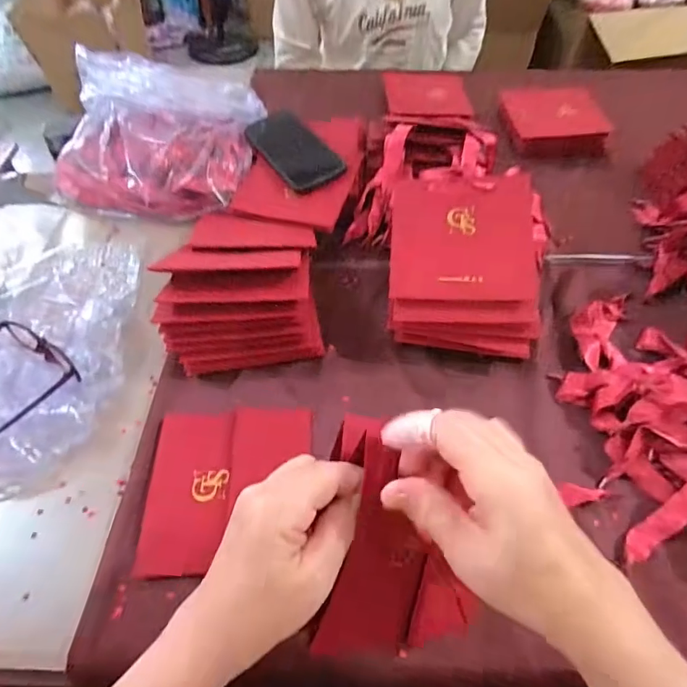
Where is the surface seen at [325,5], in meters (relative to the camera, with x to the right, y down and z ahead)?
(-0.037, -0.679, 0.935)

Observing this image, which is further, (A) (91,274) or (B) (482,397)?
(A) (91,274)

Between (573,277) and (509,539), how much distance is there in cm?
42.6

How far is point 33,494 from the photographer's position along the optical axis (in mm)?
405

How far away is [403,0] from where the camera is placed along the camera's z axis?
36.72 inches

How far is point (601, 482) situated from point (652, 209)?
0.419 metres

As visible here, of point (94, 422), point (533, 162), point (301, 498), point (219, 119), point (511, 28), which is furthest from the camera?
point (511, 28)

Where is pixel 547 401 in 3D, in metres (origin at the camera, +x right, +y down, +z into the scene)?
(0.203, 0.057, 0.461)

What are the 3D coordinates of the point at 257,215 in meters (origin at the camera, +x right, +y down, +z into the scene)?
(-0.108, -0.162, 0.588)

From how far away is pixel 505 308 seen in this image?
0.455m

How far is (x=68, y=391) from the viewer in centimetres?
44.8

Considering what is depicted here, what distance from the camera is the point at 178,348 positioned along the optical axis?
0.461 meters

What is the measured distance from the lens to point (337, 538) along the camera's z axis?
0.252 m

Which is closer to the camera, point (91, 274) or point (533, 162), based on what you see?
point (91, 274)

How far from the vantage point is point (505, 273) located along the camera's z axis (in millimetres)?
456

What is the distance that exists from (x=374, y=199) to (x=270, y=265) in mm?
199

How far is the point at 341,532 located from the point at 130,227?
519mm

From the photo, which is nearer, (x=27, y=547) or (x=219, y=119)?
(x=27, y=547)

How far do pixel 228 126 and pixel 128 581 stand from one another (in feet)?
1.864

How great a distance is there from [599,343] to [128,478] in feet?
1.567

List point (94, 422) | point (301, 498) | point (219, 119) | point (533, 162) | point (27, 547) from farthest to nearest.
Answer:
point (533, 162), point (219, 119), point (94, 422), point (27, 547), point (301, 498)

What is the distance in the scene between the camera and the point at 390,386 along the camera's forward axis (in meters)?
0.471

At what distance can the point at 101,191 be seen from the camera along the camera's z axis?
62.2 centimetres
